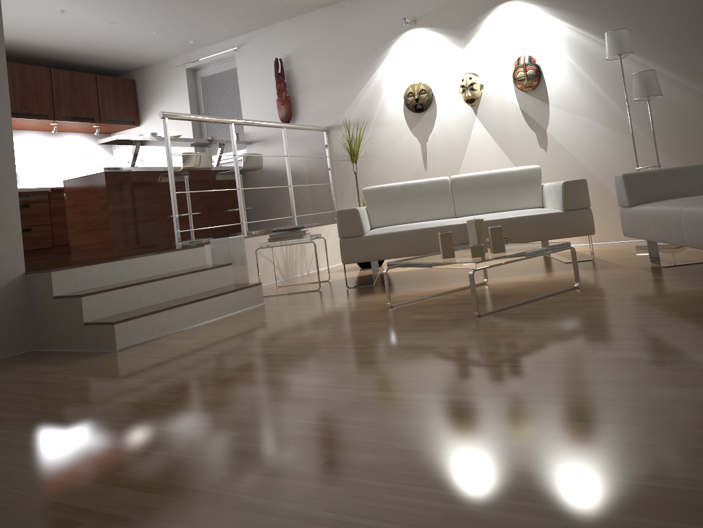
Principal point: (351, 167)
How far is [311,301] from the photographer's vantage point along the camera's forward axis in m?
4.00

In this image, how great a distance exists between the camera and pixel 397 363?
2186 millimetres

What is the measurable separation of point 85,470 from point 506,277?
9.68 feet

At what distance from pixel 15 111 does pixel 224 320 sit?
450 cm

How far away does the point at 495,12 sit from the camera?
5642 mm

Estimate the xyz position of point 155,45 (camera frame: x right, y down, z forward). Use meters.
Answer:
(-2.34, -1.46, 7.18)

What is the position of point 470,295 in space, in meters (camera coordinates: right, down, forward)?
(0.68, 0.73, 3.42)

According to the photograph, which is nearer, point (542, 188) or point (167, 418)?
point (167, 418)

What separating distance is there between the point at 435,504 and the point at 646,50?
187 inches

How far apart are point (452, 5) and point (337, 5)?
1.33m

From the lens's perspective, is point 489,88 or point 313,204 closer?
point 489,88

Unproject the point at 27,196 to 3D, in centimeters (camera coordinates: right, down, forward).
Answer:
(-359, 32, 665)

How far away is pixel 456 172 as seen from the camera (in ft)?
19.2

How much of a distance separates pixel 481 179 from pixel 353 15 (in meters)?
2.55

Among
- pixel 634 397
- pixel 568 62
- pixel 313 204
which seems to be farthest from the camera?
pixel 313 204

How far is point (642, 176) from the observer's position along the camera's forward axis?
3.61 meters

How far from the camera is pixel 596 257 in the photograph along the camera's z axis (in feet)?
14.3

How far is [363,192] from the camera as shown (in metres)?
4.97

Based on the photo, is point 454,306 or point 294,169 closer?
point 454,306

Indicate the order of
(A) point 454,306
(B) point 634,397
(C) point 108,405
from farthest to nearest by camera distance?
(A) point 454,306
(C) point 108,405
(B) point 634,397

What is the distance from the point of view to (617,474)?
1.17 m

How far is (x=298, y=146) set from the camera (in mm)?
6802

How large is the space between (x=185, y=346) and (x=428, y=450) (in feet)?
6.33
